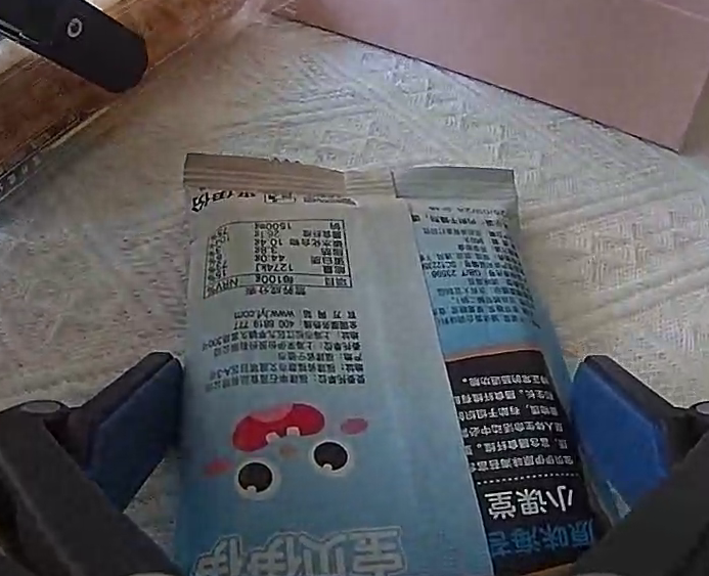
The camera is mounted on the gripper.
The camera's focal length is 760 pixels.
Along the viewing direction, how far away is the surface at 252,306? [cm] Leave out the unit.

16.3

For this image, is the camera closer to the surface at 661,455 or not, when compared with the surface at 615,551?

No.

Would you say the surface at 45,423 sits under 5 centimetres away from the camera?

No.

depth of the surface at 30,268
[cm] Leave out the unit.

18.5

At what distance from the camera does the surface at 361,512 appear? [cm] Leave out the unit.

13.2

please estimate depth for the surface at 325,374
[cm] Leave out the unit.

15.2

